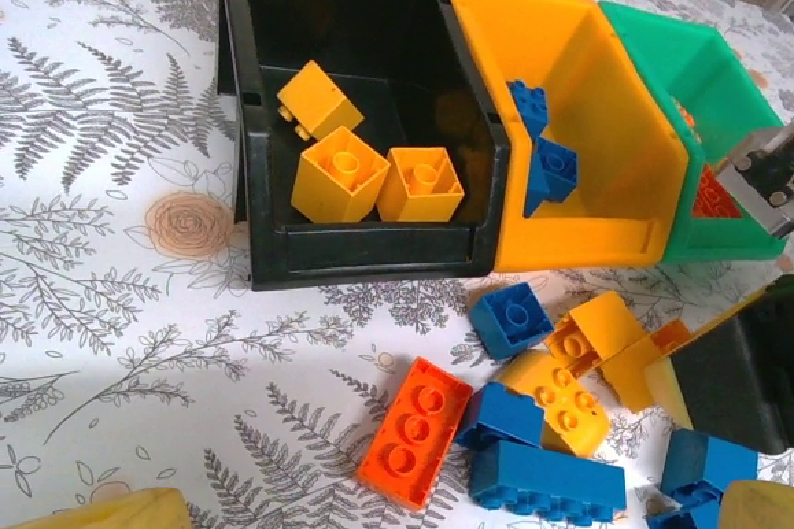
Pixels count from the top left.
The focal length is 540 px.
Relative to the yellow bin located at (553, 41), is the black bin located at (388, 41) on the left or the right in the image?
Left.

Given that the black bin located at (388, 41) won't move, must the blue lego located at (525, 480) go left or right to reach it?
Left.

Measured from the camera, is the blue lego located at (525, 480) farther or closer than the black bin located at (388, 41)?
Closer.

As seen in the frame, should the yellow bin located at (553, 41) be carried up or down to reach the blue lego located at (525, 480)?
Down.

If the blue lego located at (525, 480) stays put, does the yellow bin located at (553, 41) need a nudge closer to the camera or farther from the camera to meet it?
Closer.

